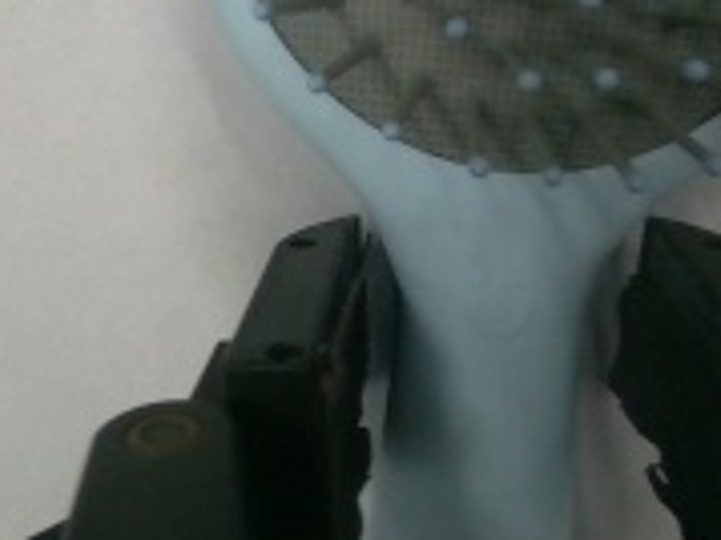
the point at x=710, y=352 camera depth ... 2.9 inches.
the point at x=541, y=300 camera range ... 3.3 inches.
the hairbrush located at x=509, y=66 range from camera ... 3.1 inches.
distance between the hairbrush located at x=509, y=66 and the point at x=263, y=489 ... 1.7 inches.
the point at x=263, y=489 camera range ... 2.8 inches.
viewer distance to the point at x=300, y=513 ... 2.8 inches.
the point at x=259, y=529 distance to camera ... 2.8 inches.
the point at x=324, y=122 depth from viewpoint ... 3.2 inches.
